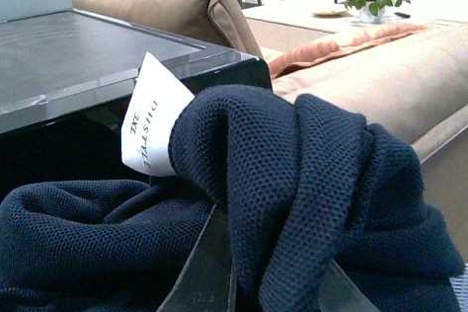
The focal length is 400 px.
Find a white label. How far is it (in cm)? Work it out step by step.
Location: (159, 100)
Endpoints: (142, 172), (167, 70)
Size in the image = sqrt((167 - 142)^2 + (172 - 70)^2) = 105 px
True size: about 3.0 cm
Depth = focal length * true size / size in the image = 400 * 3.0 / 105 = 11.4 cm
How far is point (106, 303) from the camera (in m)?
0.088
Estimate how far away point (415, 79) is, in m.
0.656
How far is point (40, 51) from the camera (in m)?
0.432
